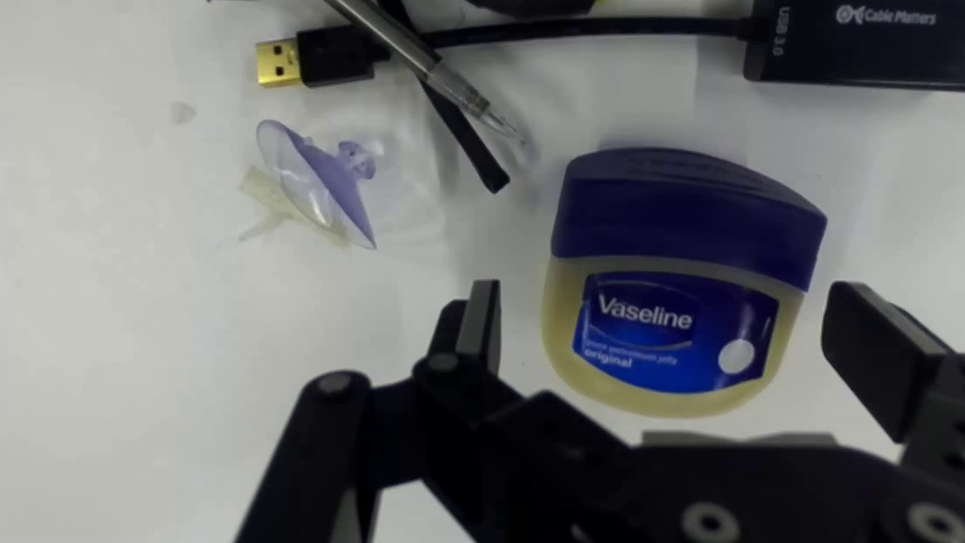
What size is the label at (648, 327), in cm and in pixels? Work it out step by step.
Real size ~ 5.1 cm
Opposite edges: (579, 313), (767, 352)
Apparent size = sqrt((767 - 579)**2 + (352 - 313)**2) = 192 px
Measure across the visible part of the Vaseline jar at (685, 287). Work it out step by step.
Real size ~ 6.6 cm
Opposite edges: (552, 254), (796, 315)
Apparent size = sqrt((796 - 552)**2 + (315 - 254)**2) = 252 px
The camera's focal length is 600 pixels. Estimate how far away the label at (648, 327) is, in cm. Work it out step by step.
Depth = focal length * real size / apparent size = 600 * 5.1 / 192 = 15.9 cm
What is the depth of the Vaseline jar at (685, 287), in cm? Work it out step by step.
Depth = focal length * real size / apparent size = 600 * 6.6 / 252 = 15.7 cm
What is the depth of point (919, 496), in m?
0.073
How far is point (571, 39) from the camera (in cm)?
17.2
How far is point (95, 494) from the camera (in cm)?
22.5
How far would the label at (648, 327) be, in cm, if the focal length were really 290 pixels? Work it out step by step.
Depth = focal length * real size / apparent size = 290 * 5.1 / 192 = 7.7 cm
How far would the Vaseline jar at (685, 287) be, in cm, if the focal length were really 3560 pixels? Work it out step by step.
Depth = focal length * real size / apparent size = 3560 * 6.6 / 252 = 93.2 cm
